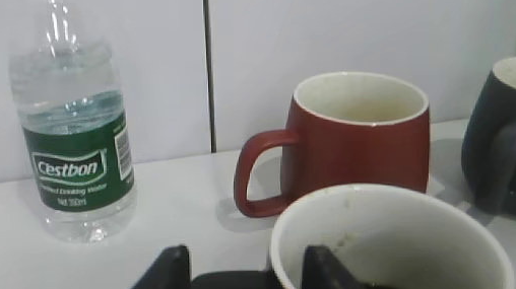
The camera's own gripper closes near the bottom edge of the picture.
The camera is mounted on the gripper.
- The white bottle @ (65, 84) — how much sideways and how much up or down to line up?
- 3.7 inches left, 0.3 inches up
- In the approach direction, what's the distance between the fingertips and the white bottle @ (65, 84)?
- around 6.4 inches
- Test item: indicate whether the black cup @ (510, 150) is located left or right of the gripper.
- right
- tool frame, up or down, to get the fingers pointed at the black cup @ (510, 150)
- down
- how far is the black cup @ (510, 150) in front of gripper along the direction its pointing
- around 6.4 inches
